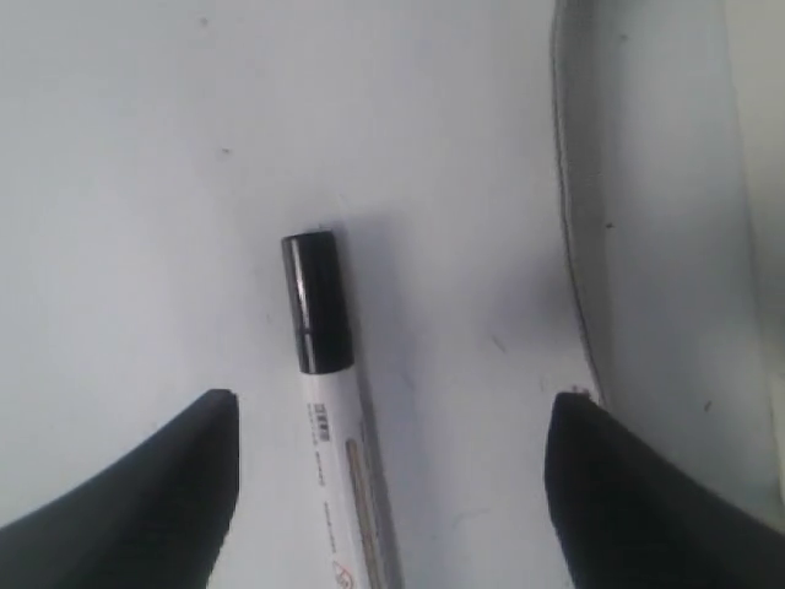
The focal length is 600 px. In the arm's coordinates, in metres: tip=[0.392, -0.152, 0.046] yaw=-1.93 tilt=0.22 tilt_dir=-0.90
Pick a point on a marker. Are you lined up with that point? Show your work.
Marker: at (333, 405)
Spot straight below the gripper: (377, 355)
Offset right in the picture: about -0.012 m
Offset up in the picture: about -0.010 m
Picture right, in the arm's axes = (cos(yaw), sin(yaw)) = (cos(-1.93), sin(-1.93)) = (-0.352, -0.936)
Picture up, in the arm's axes = (-sin(yaw), cos(yaw)) = (0.936, -0.352)
Move = offset right * picture right + offset up * picture up = -0.012 * (-0.352, -0.936) + (-0.010) * (0.936, -0.352) = (-0.005, 0.015) m
New position = tip + move = (0.392, -0.152) + (-0.005, 0.015) = (0.387, -0.137) m
Distance to move = sqrt((-0.005)^2 + 0.015^2) = 0.016 m
Lined up (within 0.02 m)? 0.016 < 0.02, so yes
